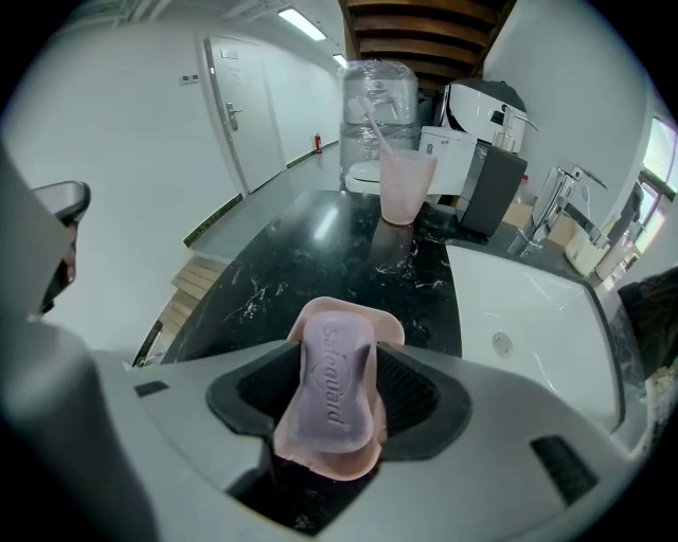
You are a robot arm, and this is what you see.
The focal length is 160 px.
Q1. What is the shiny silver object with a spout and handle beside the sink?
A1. It is a faucet.

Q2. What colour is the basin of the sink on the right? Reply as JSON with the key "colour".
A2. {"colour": "white"}

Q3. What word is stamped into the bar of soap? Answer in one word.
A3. Safeguard

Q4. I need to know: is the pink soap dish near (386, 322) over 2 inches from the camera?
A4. yes

